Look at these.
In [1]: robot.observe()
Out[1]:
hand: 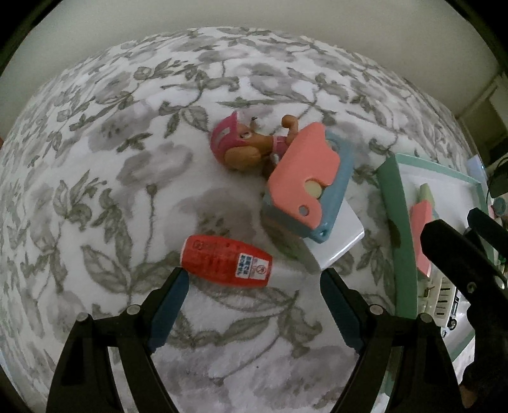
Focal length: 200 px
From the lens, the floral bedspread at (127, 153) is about 14 centimeters away.
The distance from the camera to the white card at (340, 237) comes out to 11 centimeters.
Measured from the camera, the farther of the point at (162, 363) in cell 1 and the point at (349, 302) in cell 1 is the point at (162, 363) in cell 1.
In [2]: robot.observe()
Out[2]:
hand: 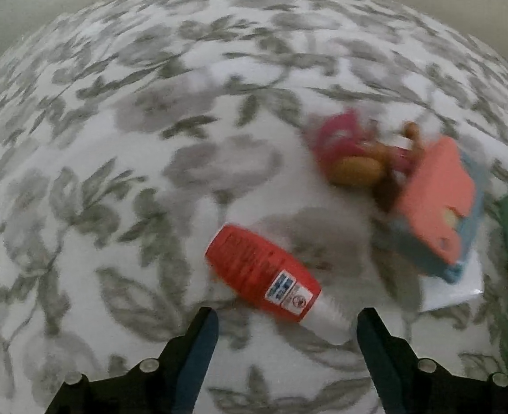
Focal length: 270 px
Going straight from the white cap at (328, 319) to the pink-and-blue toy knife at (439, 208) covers 7 centimeters.
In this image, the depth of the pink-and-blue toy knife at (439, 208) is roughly 9 centimeters.
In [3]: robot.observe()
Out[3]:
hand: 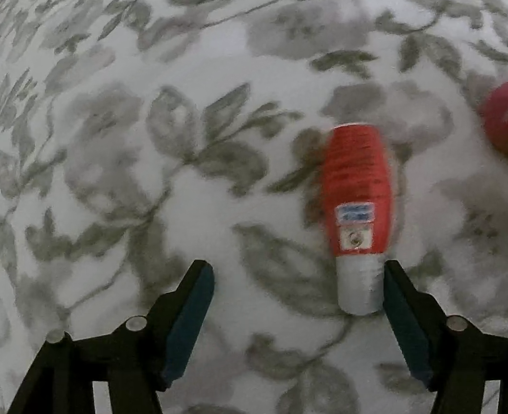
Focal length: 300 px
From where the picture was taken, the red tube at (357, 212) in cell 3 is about 11 centimeters away.
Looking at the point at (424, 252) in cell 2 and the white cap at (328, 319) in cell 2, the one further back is the white cap at (328, 319) in cell 2.
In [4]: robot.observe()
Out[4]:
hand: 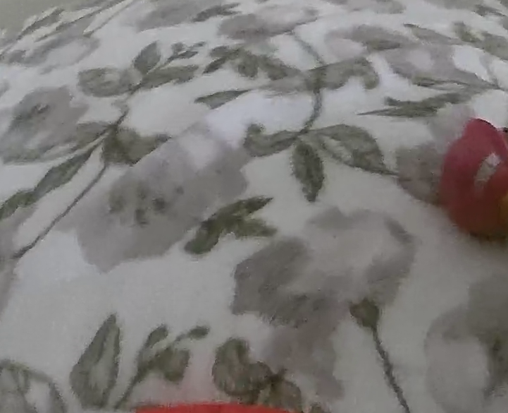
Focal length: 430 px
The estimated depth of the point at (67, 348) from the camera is 13 centimeters.
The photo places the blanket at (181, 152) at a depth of 18 centimeters.
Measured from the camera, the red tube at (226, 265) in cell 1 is 11 centimeters away.
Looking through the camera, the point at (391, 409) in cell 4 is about 11 centimeters away.
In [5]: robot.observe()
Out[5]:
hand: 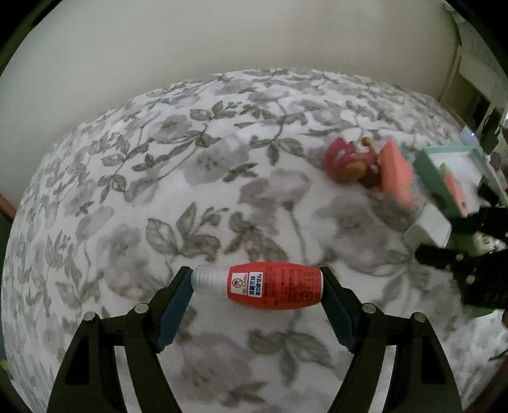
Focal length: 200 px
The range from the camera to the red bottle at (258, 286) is 10 centimeters.
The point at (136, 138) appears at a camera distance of 24 centimeters.
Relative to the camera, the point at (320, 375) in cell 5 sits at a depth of 10 centimeters.
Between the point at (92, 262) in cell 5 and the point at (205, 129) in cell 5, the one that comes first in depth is the point at (92, 262) in cell 5.
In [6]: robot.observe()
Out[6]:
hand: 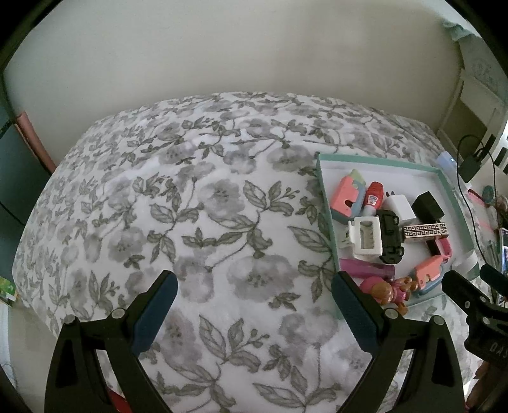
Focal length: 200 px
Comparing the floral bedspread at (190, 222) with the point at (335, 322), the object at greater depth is the floral bedspread at (190, 222).
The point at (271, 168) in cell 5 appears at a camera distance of 19 centimeters.
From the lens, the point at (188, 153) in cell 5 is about 21 centimeters away.
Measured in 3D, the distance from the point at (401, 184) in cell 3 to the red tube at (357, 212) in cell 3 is 3 centimeters.
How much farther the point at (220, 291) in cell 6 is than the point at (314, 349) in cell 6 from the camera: 4 centimeters.
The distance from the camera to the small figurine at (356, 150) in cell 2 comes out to 12 centimeters.
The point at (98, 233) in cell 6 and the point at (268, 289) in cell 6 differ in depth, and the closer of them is the point at (268, 289) in cell 6.
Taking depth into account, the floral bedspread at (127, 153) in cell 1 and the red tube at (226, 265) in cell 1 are 13 centimeters apart.
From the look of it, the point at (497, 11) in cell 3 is 13 centimeters from the camera.
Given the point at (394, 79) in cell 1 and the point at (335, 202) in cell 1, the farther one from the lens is the point at (394, 79) in cell 1.
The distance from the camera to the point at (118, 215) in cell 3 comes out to 14 centimeters.
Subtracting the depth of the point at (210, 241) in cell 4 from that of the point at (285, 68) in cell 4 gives 7 centimeters.
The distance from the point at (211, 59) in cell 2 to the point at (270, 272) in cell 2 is 18 centimeters.
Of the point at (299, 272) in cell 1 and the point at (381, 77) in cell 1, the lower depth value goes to the point at (299, 272) in cell 1.
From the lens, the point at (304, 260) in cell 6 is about 22 centimeters away.
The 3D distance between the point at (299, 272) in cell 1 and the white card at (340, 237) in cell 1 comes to 4 centimeters.
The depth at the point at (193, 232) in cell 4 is 16 centimeters.
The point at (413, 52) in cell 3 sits 13 centimeters from the camera.
